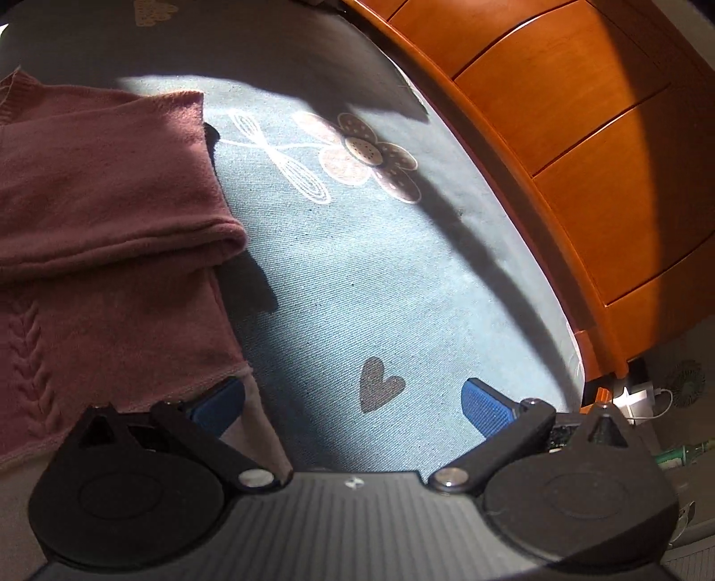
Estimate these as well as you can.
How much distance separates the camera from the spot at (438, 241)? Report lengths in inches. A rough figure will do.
13 inches
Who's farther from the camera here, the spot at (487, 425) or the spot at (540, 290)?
the spot at (540, 290)
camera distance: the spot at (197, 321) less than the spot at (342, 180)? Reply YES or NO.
YES
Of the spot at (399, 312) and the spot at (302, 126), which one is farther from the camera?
the spot at (302, 126)
